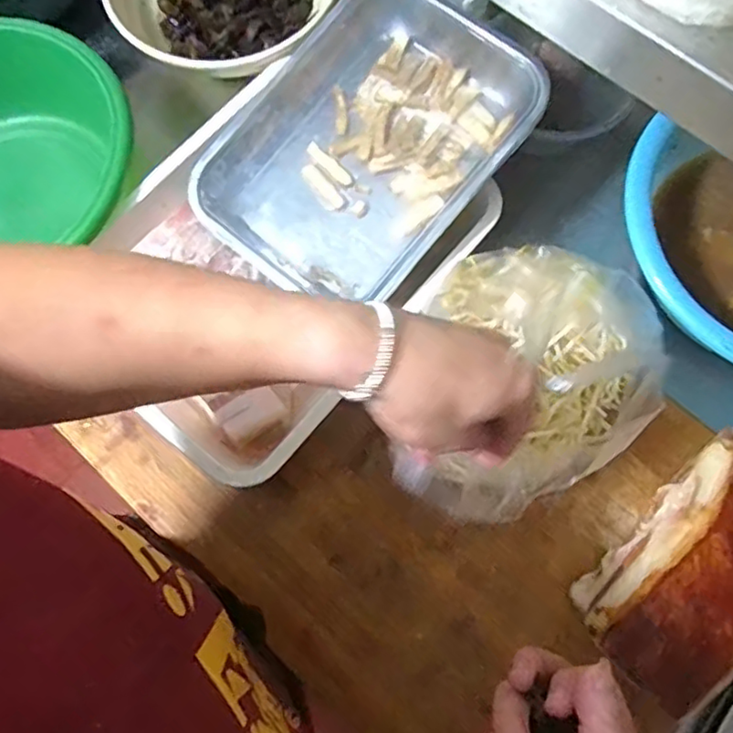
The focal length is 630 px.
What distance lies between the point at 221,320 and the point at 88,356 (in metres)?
0.057

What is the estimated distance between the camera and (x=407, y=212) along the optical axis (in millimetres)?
502

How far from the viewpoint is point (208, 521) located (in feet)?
1.580

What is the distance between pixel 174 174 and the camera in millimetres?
512

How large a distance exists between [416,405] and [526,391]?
5.8cm

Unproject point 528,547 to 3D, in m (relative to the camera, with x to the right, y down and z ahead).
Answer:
(0.122, 0.136, 0.473)

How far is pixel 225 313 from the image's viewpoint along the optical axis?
0.891ft

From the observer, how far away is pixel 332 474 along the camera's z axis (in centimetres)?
48.9

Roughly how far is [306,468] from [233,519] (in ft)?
0.218

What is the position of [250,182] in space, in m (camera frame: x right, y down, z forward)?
(-0.093, -0.148, 0.506)

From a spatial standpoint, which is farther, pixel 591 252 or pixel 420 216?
pixel 591 252

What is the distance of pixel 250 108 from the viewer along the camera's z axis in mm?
514

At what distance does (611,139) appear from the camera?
1.754ft

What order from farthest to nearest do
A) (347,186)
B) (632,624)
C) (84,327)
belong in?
(347,186)
(632,624)
(84,327)

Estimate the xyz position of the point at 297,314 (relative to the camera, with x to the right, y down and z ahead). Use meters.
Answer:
(-0.031, -0.023, 0.279)

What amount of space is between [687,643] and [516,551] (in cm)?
12.6

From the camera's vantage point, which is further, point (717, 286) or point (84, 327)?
point (717, 286)

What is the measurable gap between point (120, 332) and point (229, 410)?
0.220 meters

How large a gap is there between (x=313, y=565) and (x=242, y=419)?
122 mm

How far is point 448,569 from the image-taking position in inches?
18.66

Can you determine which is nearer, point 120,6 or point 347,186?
point 347,186

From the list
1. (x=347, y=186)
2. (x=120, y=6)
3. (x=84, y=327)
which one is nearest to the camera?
(x=84, y=327)

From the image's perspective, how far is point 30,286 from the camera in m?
0.273
